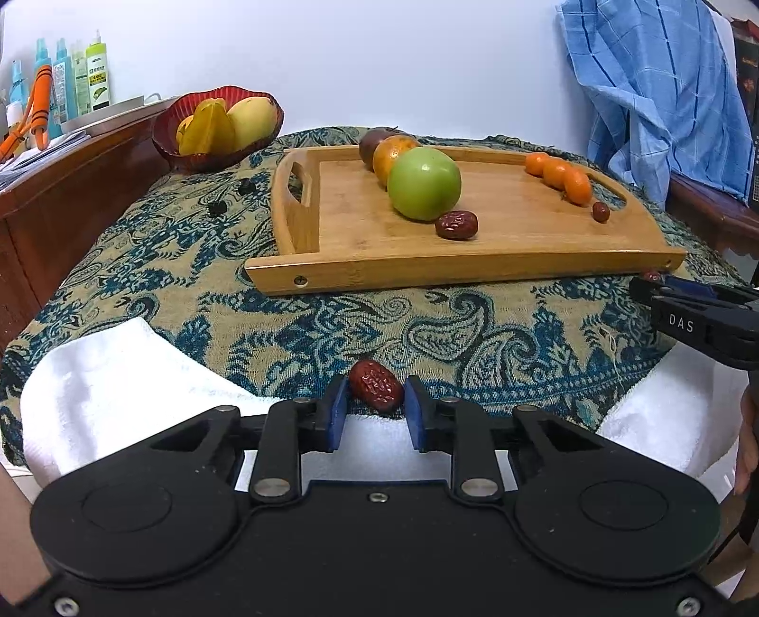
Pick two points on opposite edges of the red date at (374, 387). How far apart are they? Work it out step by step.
Physical span: about 1.8 cm
Edge pixels: (365, 404), (386, 369)
Apparent span = sqrt((386 - 365)^2 + (404 - 369)^2) = 41 px
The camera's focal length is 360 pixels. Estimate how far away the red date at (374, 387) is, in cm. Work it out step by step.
Depth = focal length * physical span / apparent span = 360 * 1.8 / 41 = 15.8 cm
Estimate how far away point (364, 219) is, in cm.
28.1
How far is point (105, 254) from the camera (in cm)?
28.1
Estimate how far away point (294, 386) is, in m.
0.172
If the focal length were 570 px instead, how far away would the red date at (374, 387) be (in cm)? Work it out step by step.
Depth = focal length * physical span / apparent span = 570 * 1.8 / 41 = 25.0 cm
